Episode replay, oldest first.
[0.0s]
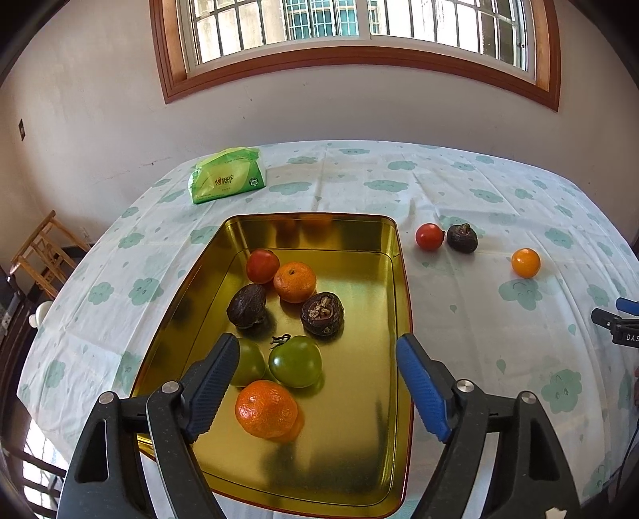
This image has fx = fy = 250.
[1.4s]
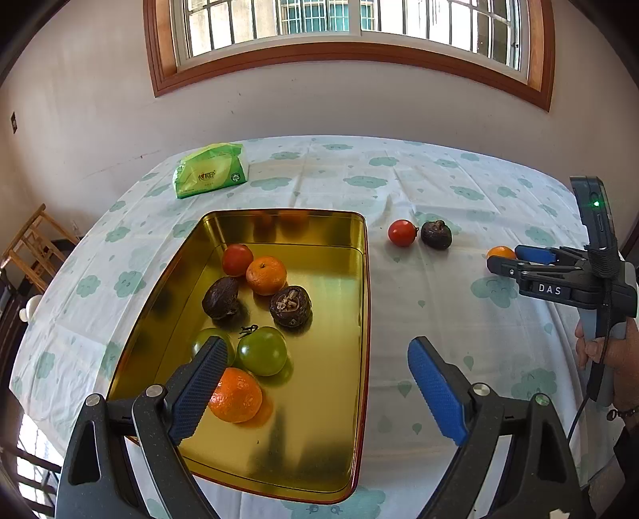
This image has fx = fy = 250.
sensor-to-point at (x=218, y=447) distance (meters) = 0.136
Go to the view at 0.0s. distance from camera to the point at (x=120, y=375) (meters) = 0.170
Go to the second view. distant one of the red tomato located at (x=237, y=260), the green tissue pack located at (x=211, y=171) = green tissue pack
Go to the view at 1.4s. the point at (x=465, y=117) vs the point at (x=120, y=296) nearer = point at (x=120, y=296)
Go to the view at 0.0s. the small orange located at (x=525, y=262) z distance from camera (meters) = 0.199
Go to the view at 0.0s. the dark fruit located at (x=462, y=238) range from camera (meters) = 0.239
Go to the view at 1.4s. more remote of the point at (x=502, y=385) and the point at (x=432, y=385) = point at (x=502, y=385)
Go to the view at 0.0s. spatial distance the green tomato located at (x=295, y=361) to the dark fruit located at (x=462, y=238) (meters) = 0.218
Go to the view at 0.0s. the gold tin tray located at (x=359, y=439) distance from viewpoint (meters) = 0.136
